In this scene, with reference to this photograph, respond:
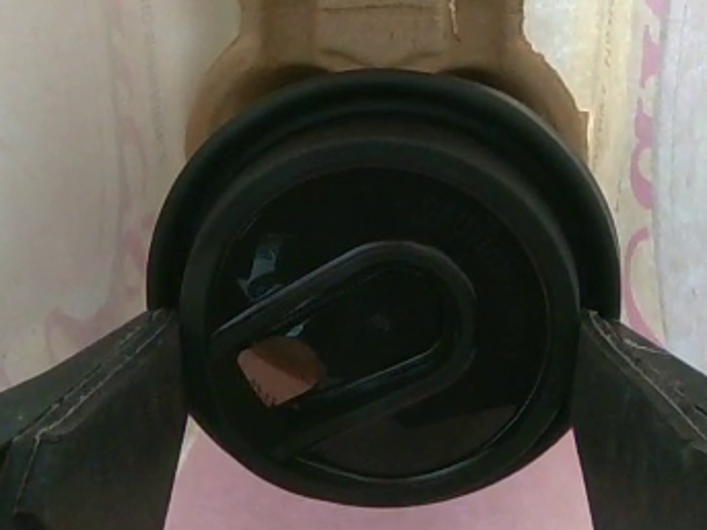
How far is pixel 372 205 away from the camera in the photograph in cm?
13.4

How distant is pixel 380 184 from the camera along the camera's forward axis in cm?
13.3

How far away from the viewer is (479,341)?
138 millimetres

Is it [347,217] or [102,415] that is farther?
[347,217]

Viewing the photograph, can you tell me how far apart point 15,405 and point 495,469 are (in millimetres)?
82

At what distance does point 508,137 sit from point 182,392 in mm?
71

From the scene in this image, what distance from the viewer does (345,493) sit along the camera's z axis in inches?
5.83

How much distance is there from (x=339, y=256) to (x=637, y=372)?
0.05m

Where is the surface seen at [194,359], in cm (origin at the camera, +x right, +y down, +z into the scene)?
(-2.6, 1.6, 13.8)

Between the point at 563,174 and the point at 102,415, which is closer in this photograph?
the point at 102,415

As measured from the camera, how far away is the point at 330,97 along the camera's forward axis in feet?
0.45

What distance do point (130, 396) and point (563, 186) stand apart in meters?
0.08

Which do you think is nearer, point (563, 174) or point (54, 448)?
point (54, 448)

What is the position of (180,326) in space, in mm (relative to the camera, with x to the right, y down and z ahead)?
(-29, 10, 139)

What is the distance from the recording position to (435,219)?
0.438 ft

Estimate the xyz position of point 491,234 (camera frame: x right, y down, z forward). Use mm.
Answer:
(23, -5, 133)

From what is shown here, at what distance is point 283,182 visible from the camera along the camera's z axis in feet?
0.43

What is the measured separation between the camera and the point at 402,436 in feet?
0.48

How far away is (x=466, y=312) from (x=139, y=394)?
5.2cm

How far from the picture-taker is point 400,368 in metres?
0.14

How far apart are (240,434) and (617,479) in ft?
0.20
